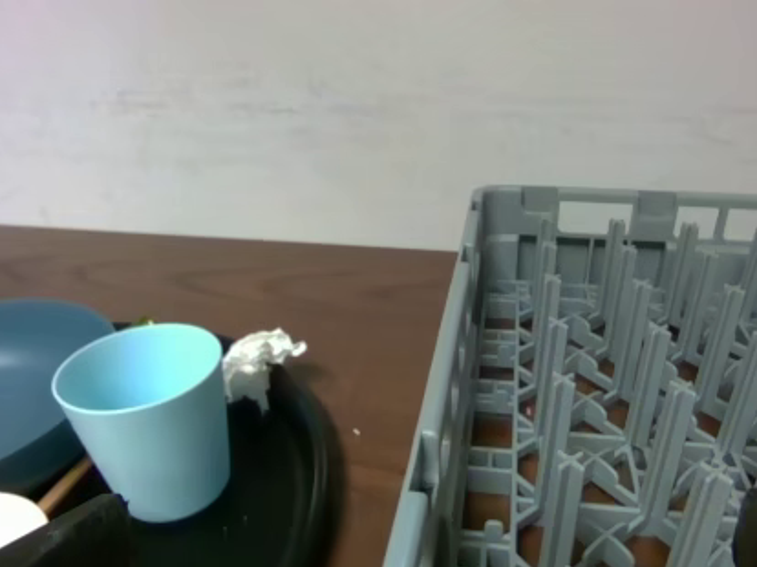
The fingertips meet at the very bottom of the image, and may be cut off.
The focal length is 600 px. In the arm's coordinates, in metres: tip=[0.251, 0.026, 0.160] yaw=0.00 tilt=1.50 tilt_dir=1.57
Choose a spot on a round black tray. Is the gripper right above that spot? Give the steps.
Round black tray: pixel (229, 560)
Where the gripper would land: below the picture
Offset right in the picture ~ -0.105 m
Offset up in the picture ~ 0.134 m
Picture right, in the arm's axes = (cos(yaw), sin(yaw)) = (cos(0.00), sin(0.00)) = (1.000, 0.000)
Picture up, in the arm's axes = (-sin(yaw), cos(yaw)) = (0.000, 1.000)
Move = offset right * picture right + offset up * picture up = -0.105 * (1.000, 0.000) + 0.134 * (0.000, 1.000) = (-0.105, 0.134) m
New position = tip + move = (0.251, 0.026) + (-0.105, 0.134) = (0.146, 0.160) m
Distance to move = sqrt((-0.105)**2 + 0.134**2) = 0.170 m
Lined up (within 0.02 m)? 0.170 >= 0.02, so no
